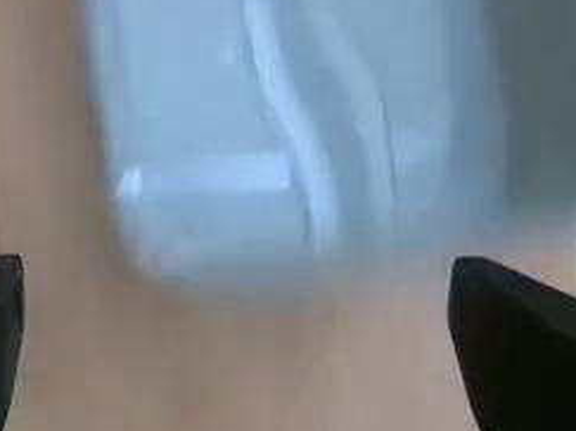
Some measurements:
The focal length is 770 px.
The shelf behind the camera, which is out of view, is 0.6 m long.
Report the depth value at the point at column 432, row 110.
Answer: Around 265 mm.
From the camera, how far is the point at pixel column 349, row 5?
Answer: Around 262 mm.
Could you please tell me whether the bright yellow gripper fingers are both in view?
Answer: Both gripper fingers are partly in view, but they are black rather than bright yellow.
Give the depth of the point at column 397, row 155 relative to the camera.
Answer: Around 262 mm.
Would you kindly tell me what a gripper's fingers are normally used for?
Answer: They are normally used for grasping and holding objects.
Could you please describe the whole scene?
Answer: A blurry, pale blue-grey object with shiny highlights and a curved light streak fills much of the upper part of the photo. It appears against a plain tan background. Dark gripper fingers show at the lower left and lower right edges.
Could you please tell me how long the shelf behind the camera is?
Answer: The shelf behind the camera is 0.6 m long.
